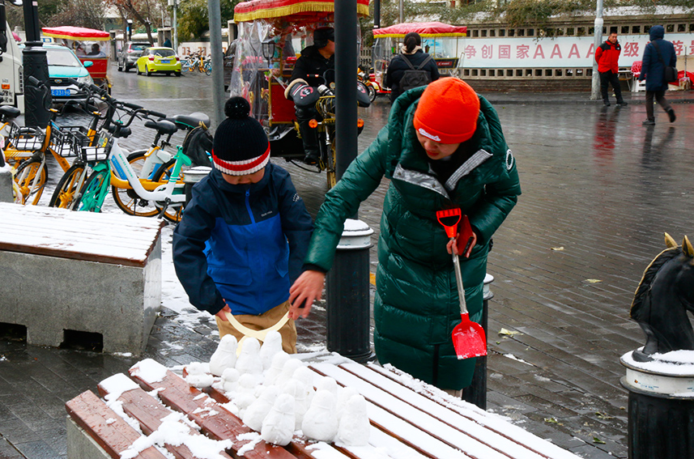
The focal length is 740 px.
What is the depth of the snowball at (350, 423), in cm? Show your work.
Edge pixels: (362, 395), (347, 446)
Actual size ≈ 15.8 cm
Size in the image = sqrt((362 - 347)^2 + (446 - 395)^2) = 53 px
Distance from the camera = focal length * actual size / size in the image = 740 * 15.8 / 53 = 220.6 cm
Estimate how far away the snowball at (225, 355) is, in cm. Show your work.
Edge pixels: (234, 336), (213, 374)
Actual size ≈ 15.6 cm
Size in the image = sqrt((234 - 213)^2 + (374 - 336)^2) = 43 px
Distance from the camera = focal length * actual size / size in the image = 740 * 15.6 / 43 = 268.5 cm
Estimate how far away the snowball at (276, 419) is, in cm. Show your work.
Edge pixels: (286, 393), (274, 444)
Actual size ≈ 15.3 cm
Size in the image = sqrt((286 - 274)^2 + (444 - 393)^2) = 52 px
Distance from the camera = focal length * actual size / size in the image = 740 * 15.3 / 52 = 217.7 cm
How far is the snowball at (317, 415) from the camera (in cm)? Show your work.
Edge pixels: (319, 389), (320, 440)
Actual size ≈ 15.3 cm
Size in the image = sqrt((320 - 319)^2 + (440 - 389)^2) = 51 px
Distance from the camera = focal length * actual size / size in the image = 740 * 15.3 / 51 = 222.0 cm
